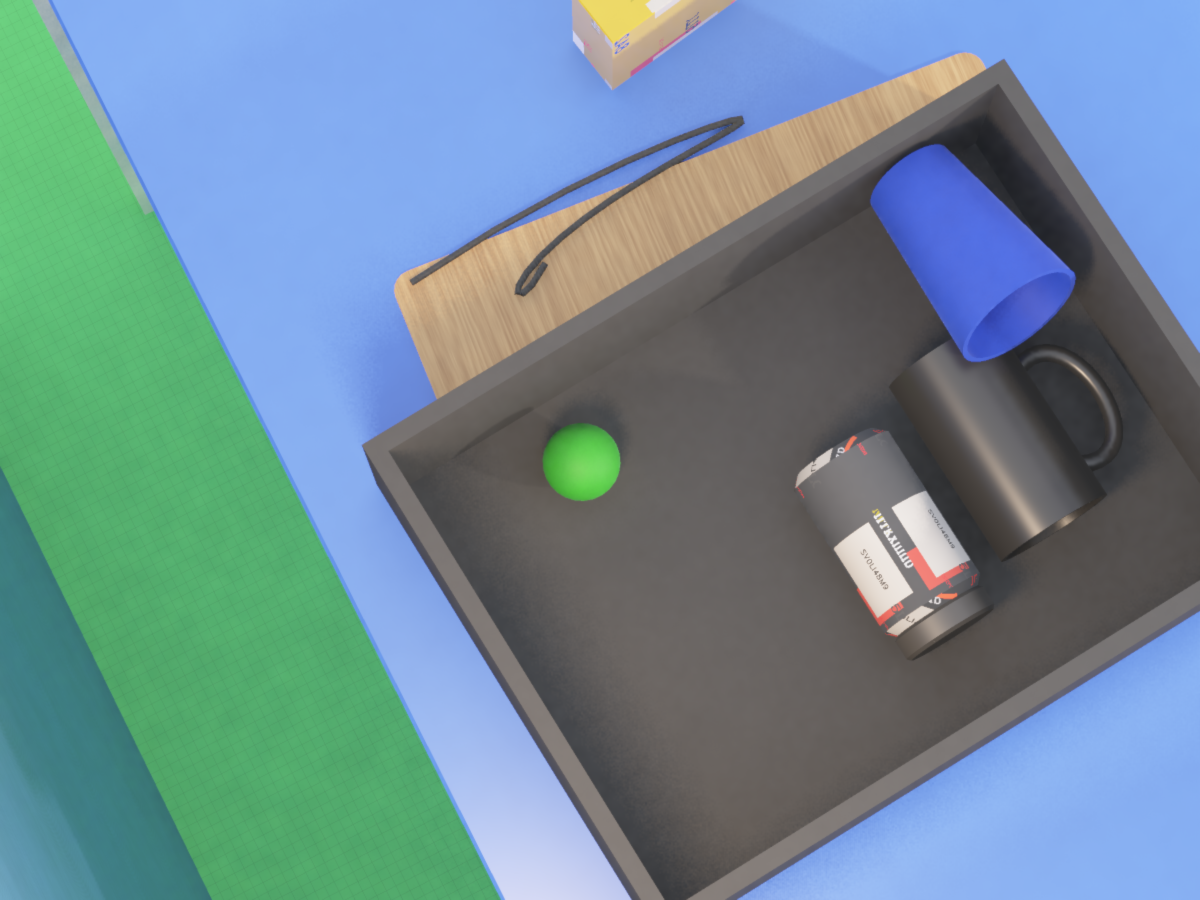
So how far is the jar at (893, 542) from the ball at (581, 461)?
0.18m

Compute the depth of the jar at (893, 542) in camera coordinates.
1.84m

Work out how long the jar at (893, 542) is.
0.12m

Is the ball at (581, 461) more than 0.025m in width?
yep

Find the true width of the jar at (893, 542).
0.06m

Measure the cup at (970, 253) for me, longest side.
0.12m

